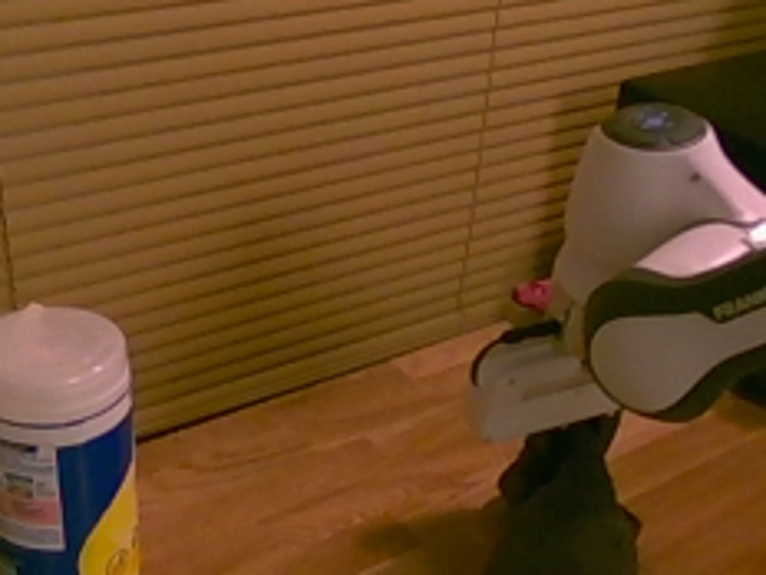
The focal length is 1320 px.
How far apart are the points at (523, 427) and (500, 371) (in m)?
0.064
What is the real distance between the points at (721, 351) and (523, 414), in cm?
24.0
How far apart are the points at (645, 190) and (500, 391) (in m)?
0.185
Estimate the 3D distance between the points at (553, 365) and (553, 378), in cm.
1.4
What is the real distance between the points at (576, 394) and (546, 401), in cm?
2.5
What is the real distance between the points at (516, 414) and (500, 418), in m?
0.014
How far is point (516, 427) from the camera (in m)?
0.972
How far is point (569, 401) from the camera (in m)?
0.977
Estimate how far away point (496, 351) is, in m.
0.927
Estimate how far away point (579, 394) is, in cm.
97.7
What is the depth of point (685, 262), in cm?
79.0
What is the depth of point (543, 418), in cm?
97.7
